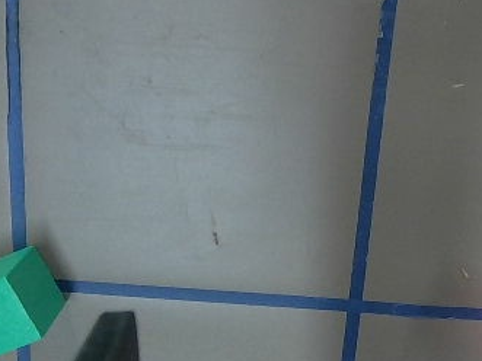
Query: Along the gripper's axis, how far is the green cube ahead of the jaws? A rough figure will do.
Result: 0.25 metres.
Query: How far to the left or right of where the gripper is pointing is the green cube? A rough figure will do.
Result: Left 0.20 metres.
